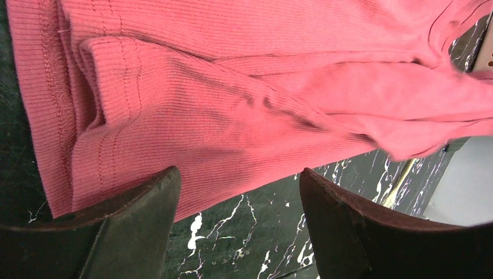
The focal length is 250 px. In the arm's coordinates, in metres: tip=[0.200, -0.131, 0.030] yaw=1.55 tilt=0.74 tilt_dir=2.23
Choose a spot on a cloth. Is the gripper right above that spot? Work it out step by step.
Cloth: pixel (242, 91)
Going straight down, the gripper lands at: (222, 160)
Error right in the picture ≈ 0.012 m
Error up in the picture ≈ 0.043 m
Picture right, in the arm's axes = (cos(yaw), sin(yaw)) = (cos(1.55), sin(1.55)) = (0.021, 1.000)
Picture up, in the arm's axes = (-sin(yaw), cos(yaw)) = (-1.000, 0.021)
Move = error right × picture right + error up × picture up = 0.012 × (0.021, 1.000) + 0.043 × (-1.000, 0.021) = (-0.043, 0.013) m
Goal = tip + move = (0.200, -0.131) + (-0.043, 0.013) = (0.157, -0.118) m
Distance to move = √((-0.043)² + 0.013²) = 0.045 m
Lined up (within 0.02 m)? 0.045 ≥ 0.02, so no
